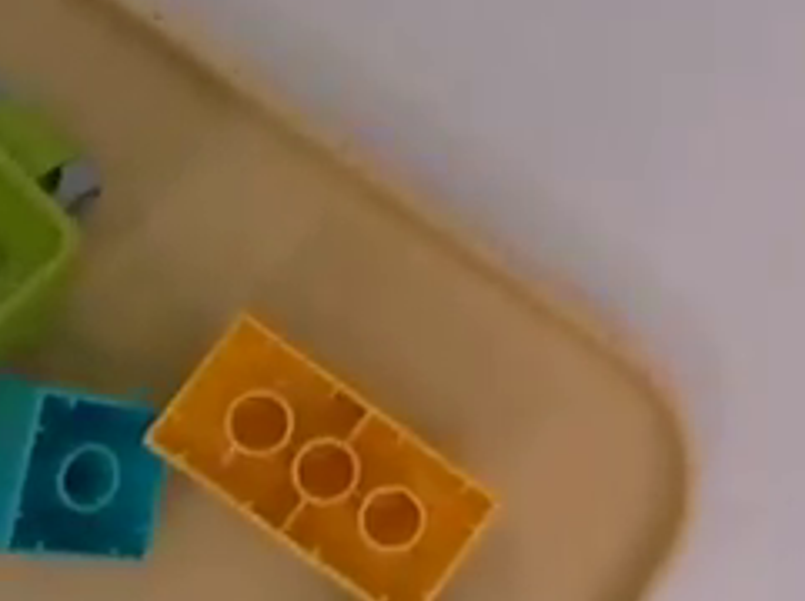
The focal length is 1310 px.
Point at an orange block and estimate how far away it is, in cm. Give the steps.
Location: (325, 472)
Edge pixels: (191, 373), (456, 566)
Apparent span = √((456 − 191)² + (566 − 373)²) = 328 px
True span ≈ 6.5 cm
Distance = focal length × true span ÷ apparent span = 1310 × 6.5 ÷ 328 = 26.0 cm
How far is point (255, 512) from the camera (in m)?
0.258
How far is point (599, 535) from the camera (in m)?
0.288
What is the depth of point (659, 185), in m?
0.299
